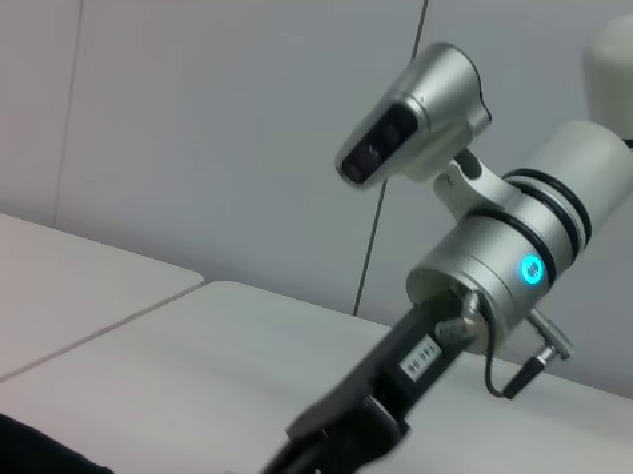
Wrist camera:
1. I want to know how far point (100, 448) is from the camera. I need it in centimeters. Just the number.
52
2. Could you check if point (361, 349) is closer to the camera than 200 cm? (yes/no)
Yes
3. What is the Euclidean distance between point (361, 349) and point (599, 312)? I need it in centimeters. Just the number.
25
